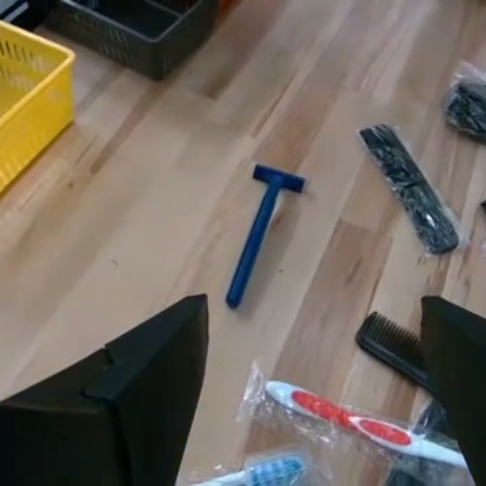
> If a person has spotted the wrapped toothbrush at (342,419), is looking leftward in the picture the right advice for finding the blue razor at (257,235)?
Yes
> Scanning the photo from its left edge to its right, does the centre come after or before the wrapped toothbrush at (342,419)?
Before
